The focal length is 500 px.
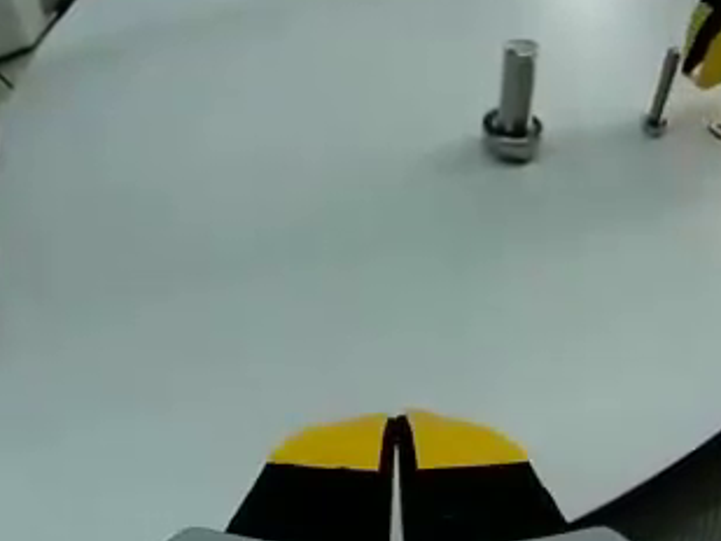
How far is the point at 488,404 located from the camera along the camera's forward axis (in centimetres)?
18.3

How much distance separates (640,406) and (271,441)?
0.478 ft

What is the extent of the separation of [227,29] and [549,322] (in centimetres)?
40.2

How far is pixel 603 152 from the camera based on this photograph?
0.268 m

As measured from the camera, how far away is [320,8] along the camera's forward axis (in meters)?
0.440

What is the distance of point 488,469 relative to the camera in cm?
8.8

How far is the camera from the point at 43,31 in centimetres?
261.3

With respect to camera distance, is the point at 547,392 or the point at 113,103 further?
the point at 113,103

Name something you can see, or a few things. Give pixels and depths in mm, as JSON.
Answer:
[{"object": "white table", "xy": [267, 213], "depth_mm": 260}, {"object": "thick bolt", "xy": [514, 96], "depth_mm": 245}]

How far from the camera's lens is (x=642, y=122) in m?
0.285

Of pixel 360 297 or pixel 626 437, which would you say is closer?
pixel 626 437

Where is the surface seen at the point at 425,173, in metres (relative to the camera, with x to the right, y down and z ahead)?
(0.036, -0.054, 0.269)

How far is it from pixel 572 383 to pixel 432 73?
0.249 meters

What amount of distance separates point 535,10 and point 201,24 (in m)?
0.340

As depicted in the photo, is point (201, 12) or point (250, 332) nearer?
point (250, 332)

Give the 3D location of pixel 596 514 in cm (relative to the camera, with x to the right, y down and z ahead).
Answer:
(8.4, 9.3, 15.1)

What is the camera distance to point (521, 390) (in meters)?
0.185

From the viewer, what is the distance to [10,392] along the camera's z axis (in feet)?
0.644
